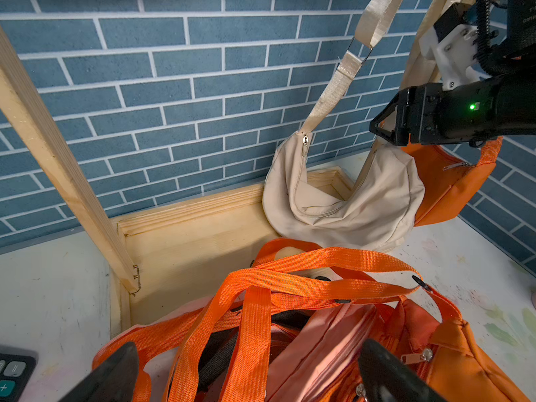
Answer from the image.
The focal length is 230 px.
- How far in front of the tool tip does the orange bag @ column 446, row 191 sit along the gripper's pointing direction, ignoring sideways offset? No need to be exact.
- 0.26 meters.
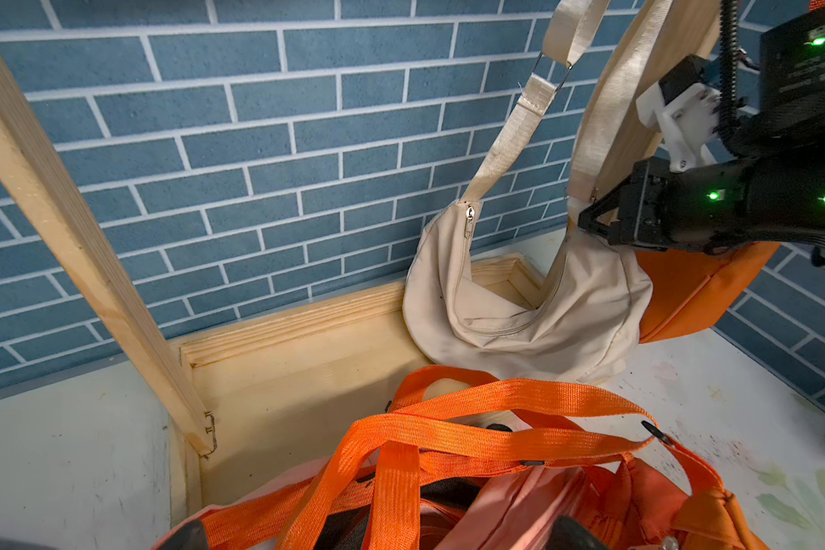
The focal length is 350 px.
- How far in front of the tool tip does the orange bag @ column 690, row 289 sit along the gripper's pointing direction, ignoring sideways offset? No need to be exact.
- 0.26 meters.
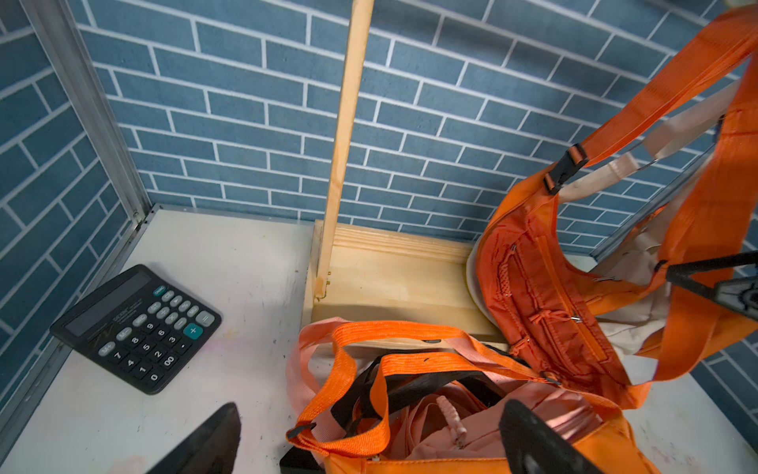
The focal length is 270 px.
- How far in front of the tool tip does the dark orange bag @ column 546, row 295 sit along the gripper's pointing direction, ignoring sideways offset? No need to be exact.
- 0.30 meters.
